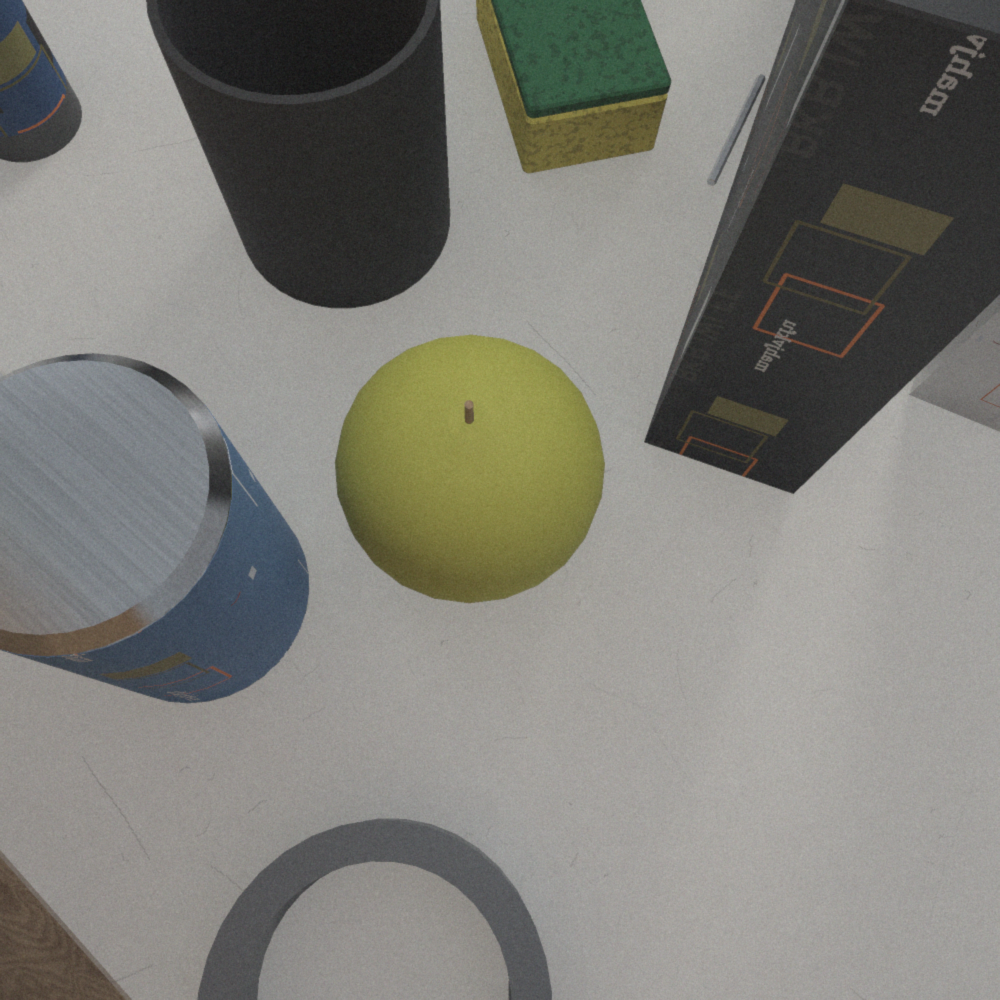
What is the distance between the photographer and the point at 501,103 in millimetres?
377

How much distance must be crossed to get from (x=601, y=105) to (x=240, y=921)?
30.2 cm

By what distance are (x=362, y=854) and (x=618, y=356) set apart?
0.197m

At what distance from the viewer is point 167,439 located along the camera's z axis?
0.683ft

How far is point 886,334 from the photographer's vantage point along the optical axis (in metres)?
0.222

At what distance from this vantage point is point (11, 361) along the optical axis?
33.4 centimetres

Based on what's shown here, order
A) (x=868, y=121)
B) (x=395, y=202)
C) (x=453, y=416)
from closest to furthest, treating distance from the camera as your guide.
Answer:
1. (x=868, y=121)
2. (x=453, y=416)
3. (x=395, y=202)

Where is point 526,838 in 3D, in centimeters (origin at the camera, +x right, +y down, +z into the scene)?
(0.8, 10.8, 28.5)

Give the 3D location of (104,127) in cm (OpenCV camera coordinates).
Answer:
(-16.3, -15.4, 36.9)

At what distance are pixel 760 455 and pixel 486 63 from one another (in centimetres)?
21.2

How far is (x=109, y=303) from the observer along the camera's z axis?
34.3 cm

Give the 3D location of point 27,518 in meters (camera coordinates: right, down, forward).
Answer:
(-0.106, 0.004, 0.201)

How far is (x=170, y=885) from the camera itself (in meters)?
0.279

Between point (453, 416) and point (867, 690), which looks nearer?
point (453, 416)

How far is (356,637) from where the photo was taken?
0.999ft

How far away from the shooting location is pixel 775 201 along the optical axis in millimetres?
194

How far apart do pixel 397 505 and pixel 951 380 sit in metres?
0.207

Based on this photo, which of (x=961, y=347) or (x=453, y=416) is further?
(x=961, y=347)

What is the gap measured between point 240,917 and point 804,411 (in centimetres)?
22.1

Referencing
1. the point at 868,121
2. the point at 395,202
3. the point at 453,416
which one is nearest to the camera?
the point at 868,121

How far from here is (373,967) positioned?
0.273 m

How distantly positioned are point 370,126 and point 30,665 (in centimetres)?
20.7
